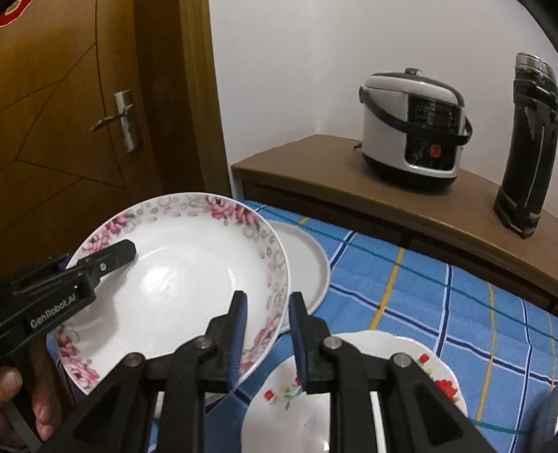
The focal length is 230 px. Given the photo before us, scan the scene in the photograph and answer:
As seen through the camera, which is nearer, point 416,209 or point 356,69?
point 416,209

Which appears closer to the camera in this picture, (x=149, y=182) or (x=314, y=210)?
(x=314, y=210)

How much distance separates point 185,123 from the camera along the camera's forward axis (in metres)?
0.383

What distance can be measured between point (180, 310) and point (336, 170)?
38.9cm

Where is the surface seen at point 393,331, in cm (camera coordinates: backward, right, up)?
(-19.7, 11.8, -10.4)

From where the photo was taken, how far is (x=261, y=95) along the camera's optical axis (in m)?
0.484

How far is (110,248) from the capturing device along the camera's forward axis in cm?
13.9

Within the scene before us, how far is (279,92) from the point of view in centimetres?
52.6

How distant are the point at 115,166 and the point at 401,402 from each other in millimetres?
606

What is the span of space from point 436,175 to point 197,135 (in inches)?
16.76

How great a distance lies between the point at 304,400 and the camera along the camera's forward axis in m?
0.143

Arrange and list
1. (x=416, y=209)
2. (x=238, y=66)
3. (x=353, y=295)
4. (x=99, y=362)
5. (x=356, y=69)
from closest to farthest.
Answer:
1. (x=99, y=362)
2. (x=353, y=295)
3. (x=416, y=209)
4. (x=238, y=66)
5. (x=356, y=69)

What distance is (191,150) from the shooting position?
40.9cm

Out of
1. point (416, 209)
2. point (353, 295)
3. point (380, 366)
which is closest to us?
point (380, 366)

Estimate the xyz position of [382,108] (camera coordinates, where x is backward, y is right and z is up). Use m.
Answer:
(-0.319, 0.171, 0.196)

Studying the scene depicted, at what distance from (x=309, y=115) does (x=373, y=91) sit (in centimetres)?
37.6

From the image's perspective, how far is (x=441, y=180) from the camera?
0.325 meters

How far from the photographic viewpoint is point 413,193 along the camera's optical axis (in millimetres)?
354

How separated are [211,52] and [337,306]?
0.459 metres

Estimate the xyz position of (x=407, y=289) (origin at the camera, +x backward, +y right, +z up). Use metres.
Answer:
(-0.238, 0.153, -0.072)

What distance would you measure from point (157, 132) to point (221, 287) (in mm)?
479

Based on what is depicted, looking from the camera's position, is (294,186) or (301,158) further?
(301,158)

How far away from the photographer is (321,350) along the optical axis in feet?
0.231
